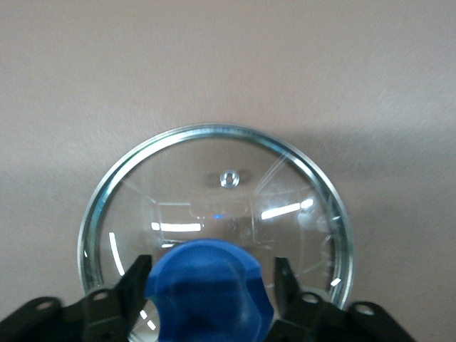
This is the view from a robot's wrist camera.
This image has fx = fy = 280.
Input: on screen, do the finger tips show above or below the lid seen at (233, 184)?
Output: below
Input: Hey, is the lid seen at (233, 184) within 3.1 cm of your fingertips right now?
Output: no
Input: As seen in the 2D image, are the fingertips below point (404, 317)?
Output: no
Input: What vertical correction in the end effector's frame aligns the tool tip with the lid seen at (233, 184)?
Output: 54 mm up
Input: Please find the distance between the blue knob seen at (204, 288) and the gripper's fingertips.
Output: 39 mm
